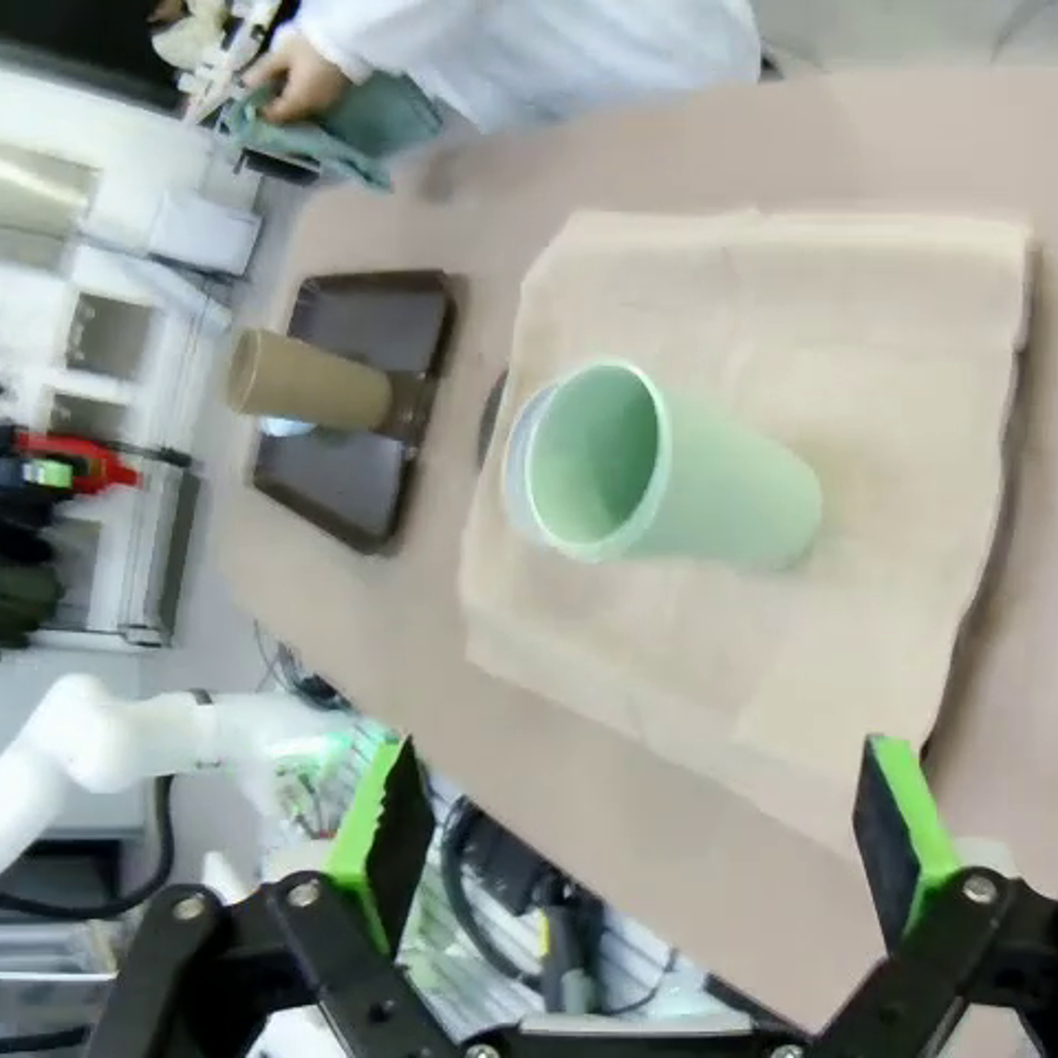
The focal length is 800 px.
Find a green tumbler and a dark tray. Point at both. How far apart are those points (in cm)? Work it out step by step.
Green tumbler: at (710, 505), depth ≈ 35.5 cm
Dark tray: at (338, 479), depth ≈ 83.2 cm
Offset in the image plane ≈ 35.7 cm
Depth offset = 83.2 - 35.5 = 47.7 cm
Distance = √(offset in the image plane² + depth offset²) = √(35.7² + 47.7²) = 59.6 cm
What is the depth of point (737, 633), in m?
0.47
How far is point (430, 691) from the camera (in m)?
0.68
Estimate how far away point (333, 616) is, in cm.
81.0
